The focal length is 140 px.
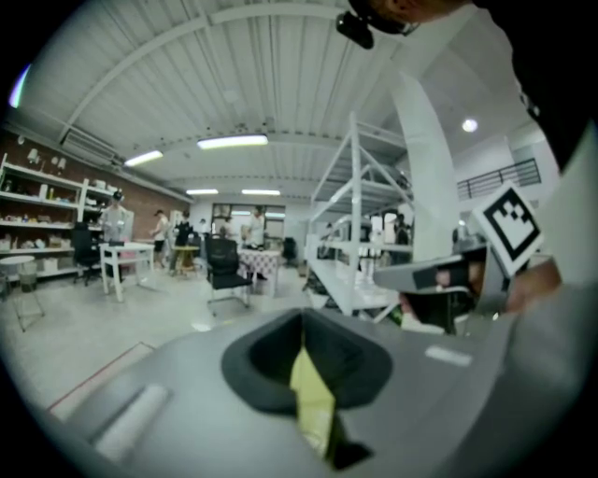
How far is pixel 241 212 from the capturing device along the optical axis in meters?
4.66

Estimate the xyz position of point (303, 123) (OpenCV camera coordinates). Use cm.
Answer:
(5.3, -183.9, 183.8)

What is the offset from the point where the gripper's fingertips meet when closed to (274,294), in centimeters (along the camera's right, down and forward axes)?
(-44.5, 87.5, 218.7)

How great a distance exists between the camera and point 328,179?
1.73 m

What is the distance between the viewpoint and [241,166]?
10.566ft

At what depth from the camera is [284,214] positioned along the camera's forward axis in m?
5.01

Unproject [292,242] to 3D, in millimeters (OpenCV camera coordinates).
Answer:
(-248, 67, 5028)

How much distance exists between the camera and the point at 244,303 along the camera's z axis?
1.84 metres

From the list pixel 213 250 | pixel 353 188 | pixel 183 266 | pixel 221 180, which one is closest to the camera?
pixel 353 188

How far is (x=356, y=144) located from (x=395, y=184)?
0.38 meters

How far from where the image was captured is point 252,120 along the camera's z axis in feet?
5.75

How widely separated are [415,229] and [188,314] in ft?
8.07

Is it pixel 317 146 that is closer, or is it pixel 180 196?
pixel 317 146

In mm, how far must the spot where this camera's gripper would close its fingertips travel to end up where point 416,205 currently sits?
1054

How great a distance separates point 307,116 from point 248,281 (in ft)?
8.16

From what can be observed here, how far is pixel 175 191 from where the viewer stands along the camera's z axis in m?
3.85

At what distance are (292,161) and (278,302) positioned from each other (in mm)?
2960

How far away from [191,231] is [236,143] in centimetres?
209.9

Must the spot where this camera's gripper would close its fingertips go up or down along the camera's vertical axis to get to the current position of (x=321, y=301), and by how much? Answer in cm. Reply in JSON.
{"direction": "down", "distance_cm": 77.8}

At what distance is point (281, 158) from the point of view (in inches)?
113.70

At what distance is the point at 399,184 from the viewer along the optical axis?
0.93m

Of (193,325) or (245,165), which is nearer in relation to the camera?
(193,325)

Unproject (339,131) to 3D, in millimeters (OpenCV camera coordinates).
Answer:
(659, -1815, 1942)

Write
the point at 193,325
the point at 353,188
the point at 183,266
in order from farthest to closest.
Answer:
the point at 183,266
the point at 193,325
the point at 353,188

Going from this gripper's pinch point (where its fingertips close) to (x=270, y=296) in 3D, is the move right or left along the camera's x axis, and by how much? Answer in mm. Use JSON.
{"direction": "left", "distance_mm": 501}

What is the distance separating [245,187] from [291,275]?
9.962ft

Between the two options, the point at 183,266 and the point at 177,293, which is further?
the point at 183,266
